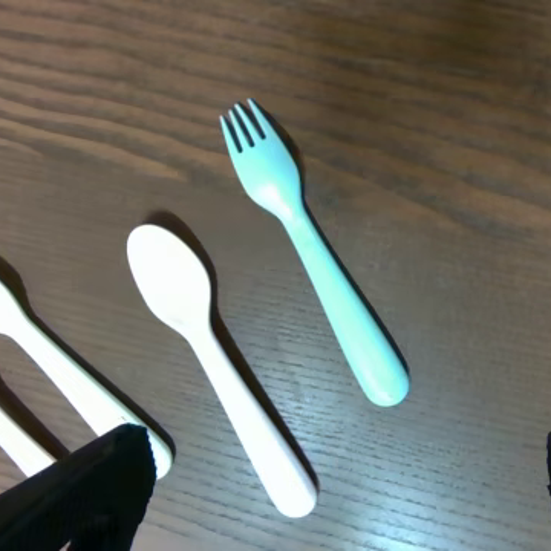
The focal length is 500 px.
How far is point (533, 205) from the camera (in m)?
0.232
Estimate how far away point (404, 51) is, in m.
0.230
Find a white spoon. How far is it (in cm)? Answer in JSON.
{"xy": [166, 265], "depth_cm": 23.5}
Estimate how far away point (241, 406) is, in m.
0.241
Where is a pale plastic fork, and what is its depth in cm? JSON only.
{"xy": [265, 166], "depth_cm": 22.7}
